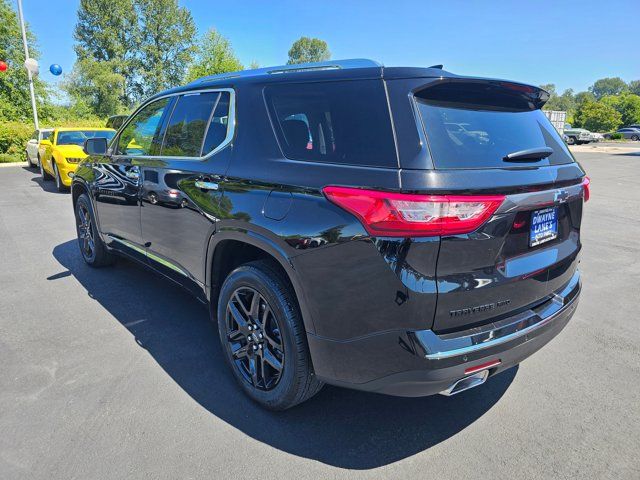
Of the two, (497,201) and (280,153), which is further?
(280,153)

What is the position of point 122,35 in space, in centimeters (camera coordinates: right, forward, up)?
(-2403, 5328, 2488)

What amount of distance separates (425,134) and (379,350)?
0.98 m

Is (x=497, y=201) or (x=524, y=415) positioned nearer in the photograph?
(x=497, y=201)

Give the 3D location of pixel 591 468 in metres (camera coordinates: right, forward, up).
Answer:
(1.33, 2.14, -1.12)

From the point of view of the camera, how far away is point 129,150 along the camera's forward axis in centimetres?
400

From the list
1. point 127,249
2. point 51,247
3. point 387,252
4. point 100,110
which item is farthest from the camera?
point 100,110

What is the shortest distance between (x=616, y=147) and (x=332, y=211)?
42.9 meters

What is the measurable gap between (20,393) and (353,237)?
2405 millimetres

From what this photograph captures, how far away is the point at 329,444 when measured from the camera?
7.68 ft

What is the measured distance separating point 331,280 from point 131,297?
3.02 metres

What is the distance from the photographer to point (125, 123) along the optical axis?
4.28 metres

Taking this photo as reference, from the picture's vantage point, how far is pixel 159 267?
363cm

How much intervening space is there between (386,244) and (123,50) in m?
61.5

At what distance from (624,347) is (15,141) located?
2498cm

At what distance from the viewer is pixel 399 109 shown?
1.97 meters

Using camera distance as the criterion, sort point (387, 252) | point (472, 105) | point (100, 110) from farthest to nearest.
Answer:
point (100, 110) > point (472, 105) > point (387, 252)

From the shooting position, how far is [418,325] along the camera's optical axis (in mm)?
1861

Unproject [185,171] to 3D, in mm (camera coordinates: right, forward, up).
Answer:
(-942, 3068, 480)

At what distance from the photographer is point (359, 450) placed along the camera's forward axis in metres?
2.30

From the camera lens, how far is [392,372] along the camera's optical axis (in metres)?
1.96

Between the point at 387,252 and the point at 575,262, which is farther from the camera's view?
the point at 575,262

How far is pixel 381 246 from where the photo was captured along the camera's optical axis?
1.86 m
